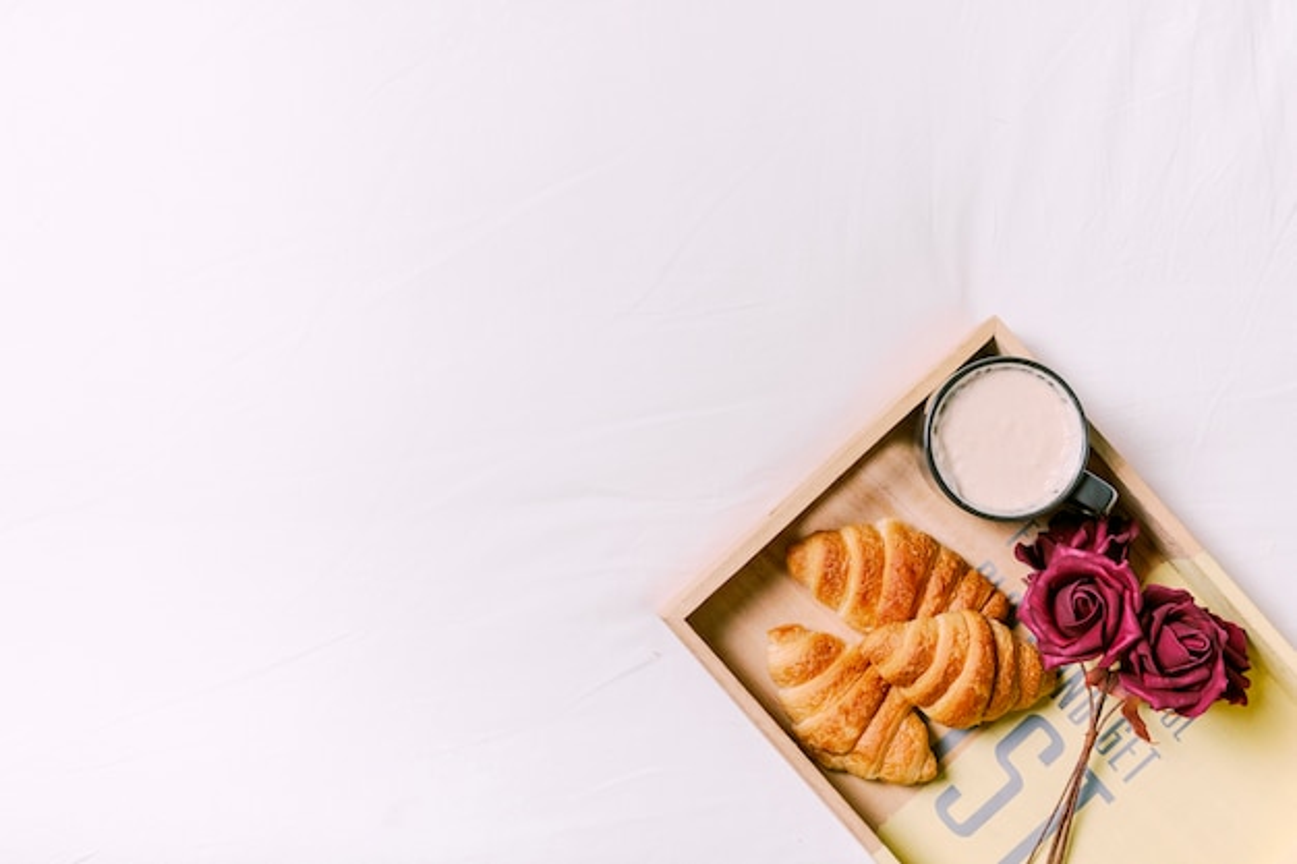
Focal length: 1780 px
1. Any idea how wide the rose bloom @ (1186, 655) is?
It measures about 2.6 inches.
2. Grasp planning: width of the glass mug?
About 3.2 inches.
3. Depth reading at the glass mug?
35.3 inches.
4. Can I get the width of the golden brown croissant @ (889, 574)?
It's about 2.1 inches across.
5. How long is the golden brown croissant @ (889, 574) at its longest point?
Probably 4.5 inches.
